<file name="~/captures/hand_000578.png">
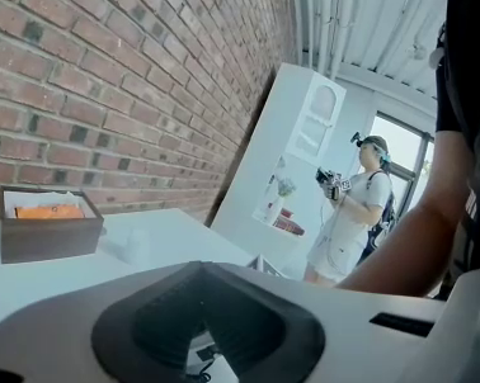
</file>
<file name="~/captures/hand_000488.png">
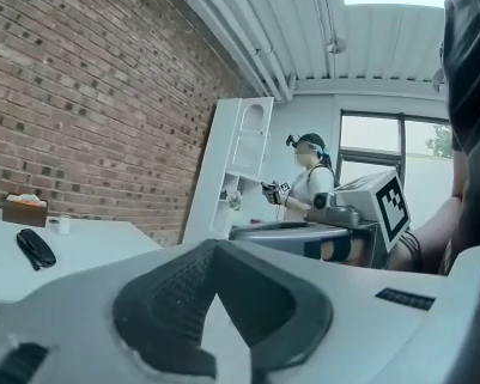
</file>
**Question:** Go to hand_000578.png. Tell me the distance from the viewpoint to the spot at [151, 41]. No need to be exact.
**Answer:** 40 centimetres

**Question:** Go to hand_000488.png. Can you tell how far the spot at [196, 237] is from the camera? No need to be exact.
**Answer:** 154 centimetres

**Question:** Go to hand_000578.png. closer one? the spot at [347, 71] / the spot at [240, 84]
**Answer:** the spot at [240, 84]

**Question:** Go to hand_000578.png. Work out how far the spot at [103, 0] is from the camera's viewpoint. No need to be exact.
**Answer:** 22 centimetres

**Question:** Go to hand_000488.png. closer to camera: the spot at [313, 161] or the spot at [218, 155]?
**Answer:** the spot at [313, 161]

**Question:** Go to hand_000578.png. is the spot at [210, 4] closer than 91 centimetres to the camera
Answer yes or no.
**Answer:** yes

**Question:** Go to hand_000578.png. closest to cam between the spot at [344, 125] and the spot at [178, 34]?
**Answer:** the spot at [178, 34]

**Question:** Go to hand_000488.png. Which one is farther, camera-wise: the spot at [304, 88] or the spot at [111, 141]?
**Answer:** the spot at [304, 88]

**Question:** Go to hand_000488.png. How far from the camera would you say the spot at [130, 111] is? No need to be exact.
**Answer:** 93 centimetres

